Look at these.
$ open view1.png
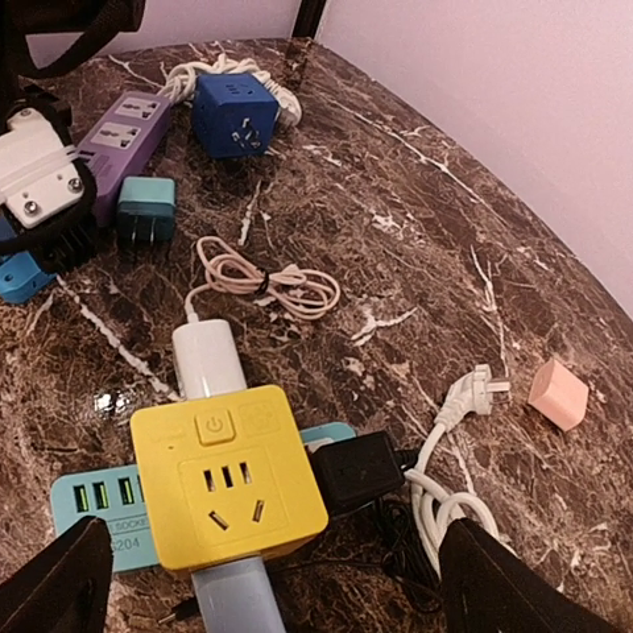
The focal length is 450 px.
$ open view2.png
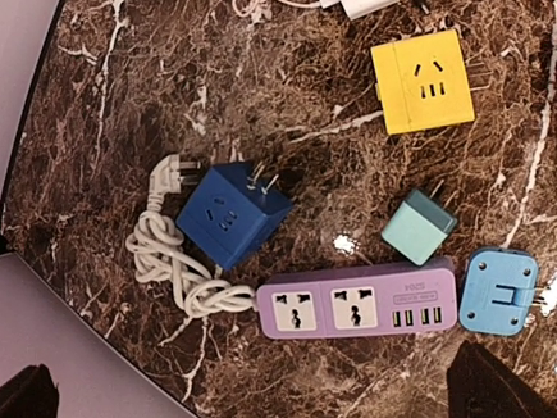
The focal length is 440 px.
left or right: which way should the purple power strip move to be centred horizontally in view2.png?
left
